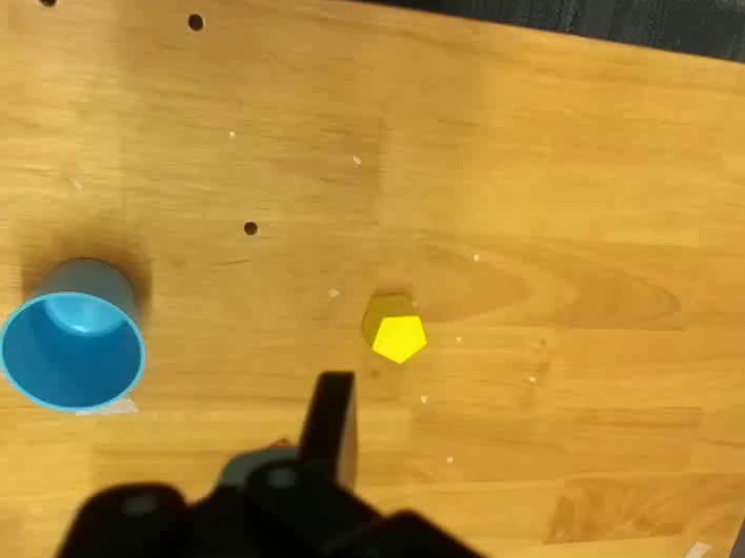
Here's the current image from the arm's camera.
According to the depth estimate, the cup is 53.3 cm from the camera.
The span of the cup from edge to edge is 9.5 cm.
